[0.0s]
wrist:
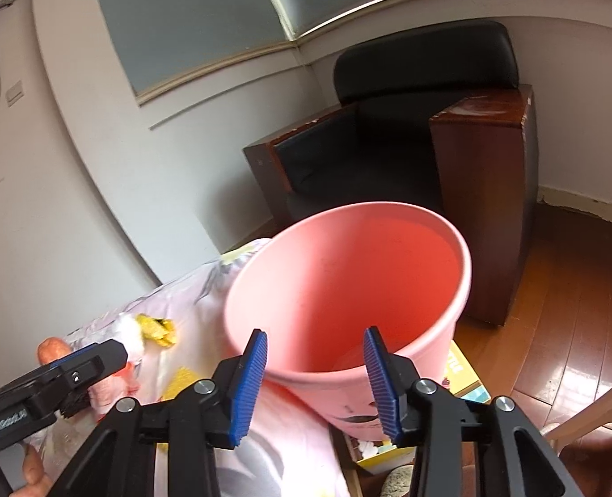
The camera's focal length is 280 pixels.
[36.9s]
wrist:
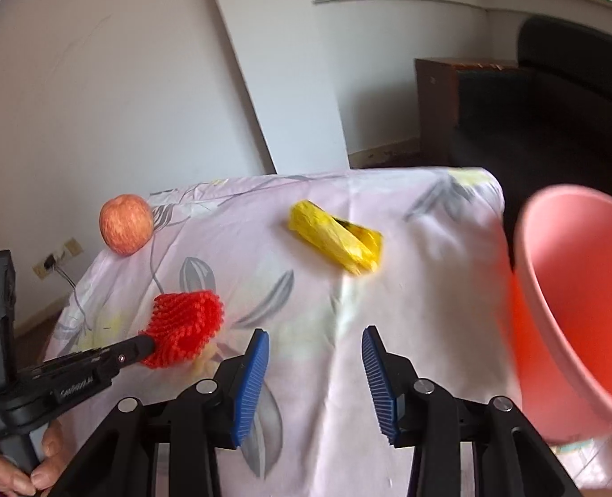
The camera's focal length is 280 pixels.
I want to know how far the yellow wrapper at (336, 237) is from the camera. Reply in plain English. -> That's 20.7 centimetres.
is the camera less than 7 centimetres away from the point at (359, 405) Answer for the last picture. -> No
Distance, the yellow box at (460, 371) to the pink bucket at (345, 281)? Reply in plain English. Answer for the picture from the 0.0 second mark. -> Roughly 21.5 centimetres.
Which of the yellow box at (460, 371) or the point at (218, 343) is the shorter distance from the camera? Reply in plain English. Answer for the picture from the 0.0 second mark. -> the point at (218, 343)
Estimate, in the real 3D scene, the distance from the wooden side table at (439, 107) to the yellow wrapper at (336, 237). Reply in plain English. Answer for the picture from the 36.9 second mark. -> My estimate is 74.9 centimetres.
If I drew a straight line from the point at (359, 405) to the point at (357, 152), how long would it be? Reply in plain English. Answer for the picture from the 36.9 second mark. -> I'd say 124.7 centimetres.
